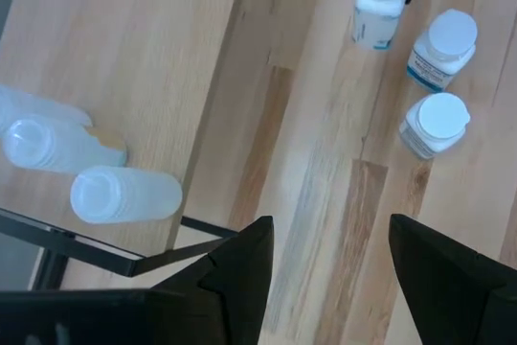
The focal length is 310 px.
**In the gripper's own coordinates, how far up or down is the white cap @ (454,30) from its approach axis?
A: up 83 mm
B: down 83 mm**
A: up 83 mm

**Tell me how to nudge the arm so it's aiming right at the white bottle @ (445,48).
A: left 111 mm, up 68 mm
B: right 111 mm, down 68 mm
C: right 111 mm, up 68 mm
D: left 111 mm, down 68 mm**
C: right 111 mm, up 68 mm

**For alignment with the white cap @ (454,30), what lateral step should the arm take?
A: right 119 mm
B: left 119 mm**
A: right 119 mm

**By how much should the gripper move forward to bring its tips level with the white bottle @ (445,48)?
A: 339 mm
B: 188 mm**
B: 188 mm

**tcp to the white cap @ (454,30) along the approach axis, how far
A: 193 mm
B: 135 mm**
A: 193 mm

